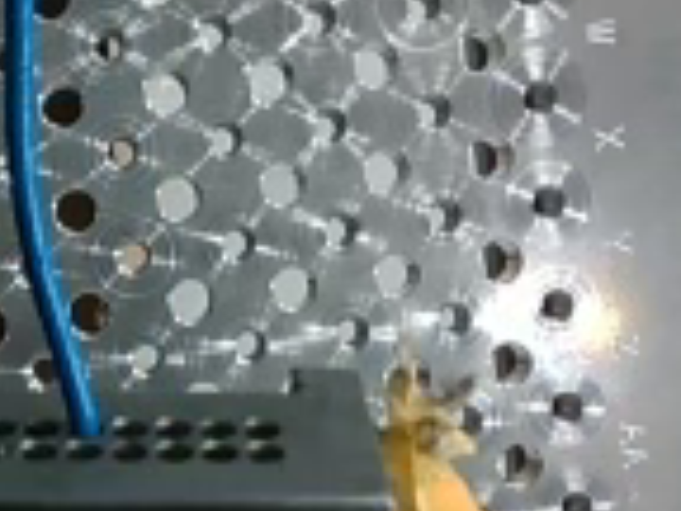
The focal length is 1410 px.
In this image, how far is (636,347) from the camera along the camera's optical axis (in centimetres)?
29.2

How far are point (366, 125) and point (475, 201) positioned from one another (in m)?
0.026

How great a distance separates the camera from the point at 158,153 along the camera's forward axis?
274 millimetres

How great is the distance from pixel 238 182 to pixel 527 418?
0.074m

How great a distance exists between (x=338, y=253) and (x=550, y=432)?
0.056 m

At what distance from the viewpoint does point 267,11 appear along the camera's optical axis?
0.275 m

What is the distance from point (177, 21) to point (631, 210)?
96 millimetres

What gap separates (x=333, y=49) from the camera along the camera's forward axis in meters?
0.278

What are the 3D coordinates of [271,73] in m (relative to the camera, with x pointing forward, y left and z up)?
(0.275, 0.013, 0.035)

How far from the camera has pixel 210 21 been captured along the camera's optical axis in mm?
273

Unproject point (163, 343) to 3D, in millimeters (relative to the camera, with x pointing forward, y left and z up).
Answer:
(277, 35, -17)

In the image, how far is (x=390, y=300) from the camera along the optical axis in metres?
0.284

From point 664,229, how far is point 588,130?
0.081 ft

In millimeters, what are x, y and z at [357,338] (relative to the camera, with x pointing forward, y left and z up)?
(281, -3, -16)

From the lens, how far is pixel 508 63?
0.284 meters

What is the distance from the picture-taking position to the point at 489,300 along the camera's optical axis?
0.287 metres

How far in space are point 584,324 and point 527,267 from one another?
0.016 meters

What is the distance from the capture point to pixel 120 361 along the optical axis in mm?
276
